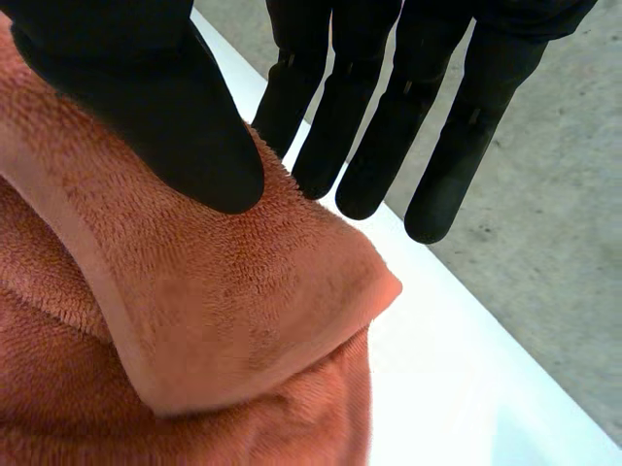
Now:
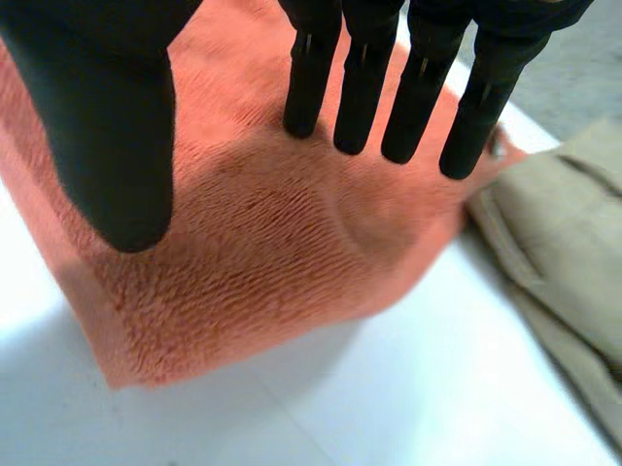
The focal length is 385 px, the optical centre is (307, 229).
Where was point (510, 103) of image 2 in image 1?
[519, 344]
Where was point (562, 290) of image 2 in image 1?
out of view
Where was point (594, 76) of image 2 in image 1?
[602, 340]
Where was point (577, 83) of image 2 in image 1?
[586, 342]
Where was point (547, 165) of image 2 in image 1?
out of view
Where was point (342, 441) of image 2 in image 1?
out of view
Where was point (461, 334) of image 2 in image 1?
out of view
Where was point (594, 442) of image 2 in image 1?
out of view
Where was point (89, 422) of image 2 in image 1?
out of view
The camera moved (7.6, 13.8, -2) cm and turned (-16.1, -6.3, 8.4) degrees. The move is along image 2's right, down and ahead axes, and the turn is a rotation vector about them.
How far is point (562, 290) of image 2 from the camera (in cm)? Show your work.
Same point in image 1: out of view, so can't triangulate
Depth by eye ≈ 18.0 cm
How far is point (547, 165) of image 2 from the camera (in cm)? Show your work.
Same point in image 1: out of view, so can't triangulate
Depth by eye ≈ 19.1 cm
